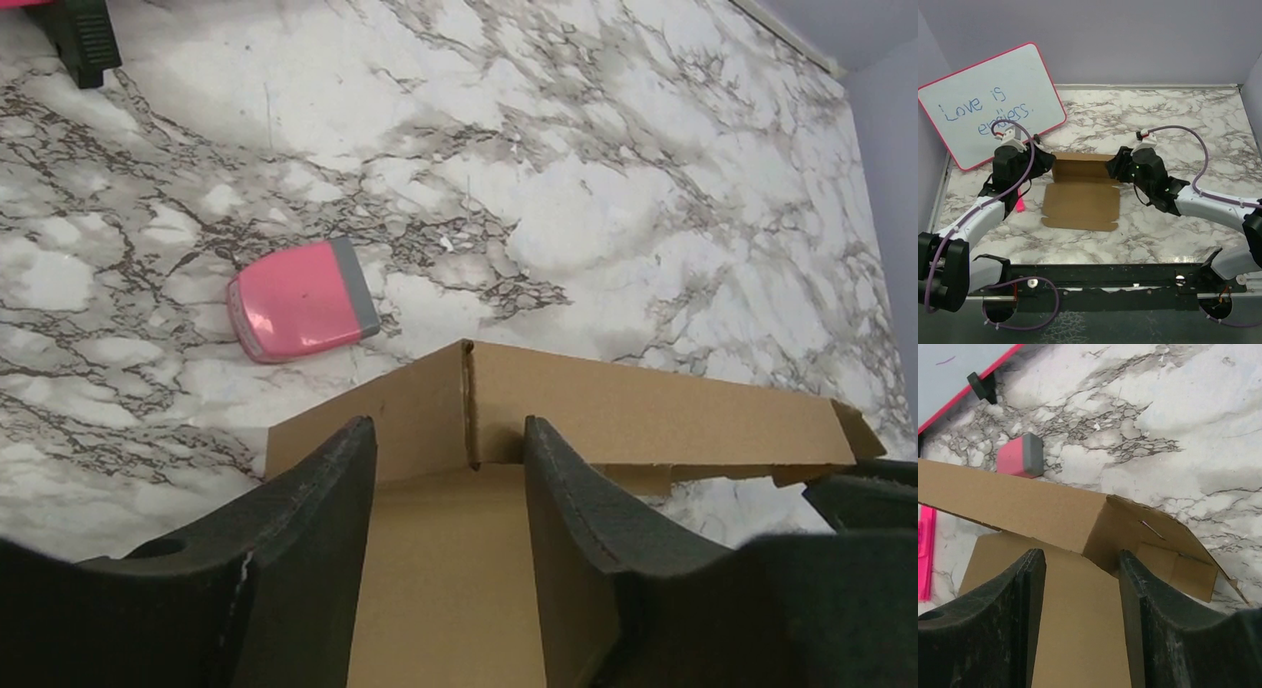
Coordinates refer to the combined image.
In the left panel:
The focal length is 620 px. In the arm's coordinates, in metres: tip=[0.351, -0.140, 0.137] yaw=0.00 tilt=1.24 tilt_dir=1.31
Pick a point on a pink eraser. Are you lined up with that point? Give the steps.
Pink eraser: pixel (299, 297)
Spot straight below the gripper: (447, 429)
Offset right in the image ≈ -0.001 m
Offset up in the image ≈ 0.064 m
Image right, in the arm's axes = (cos(yaw), sin(yaw)) = (cos(0.00), sin(0.00)) = (1.000, 0.000)
Image up, in the arm's axes = (-sin(yaw), cos(yaw)) = (0.000, 1.000)
Move = offset right × image right + offset up × image up = -0.001 × (1.000, 0.000) + 0.064 × (0.000, 1.000) = (-0.001, 0.064) m
Goal = tip + move = (0.351, -0.140) + (-0.001, 0.064) = (0.350, -0.076) m
Distance to move = √((-0.001)² + 0.064²) = 0.064 m
Lined up (within 0.02 m)? 0.064 ≥ 0.02, so no
